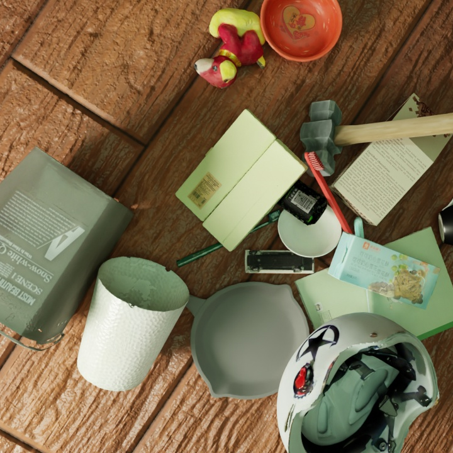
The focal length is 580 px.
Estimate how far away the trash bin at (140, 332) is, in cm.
85.9
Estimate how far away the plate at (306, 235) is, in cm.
94.3
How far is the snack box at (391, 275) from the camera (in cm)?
93.3
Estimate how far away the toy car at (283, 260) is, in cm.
94.4
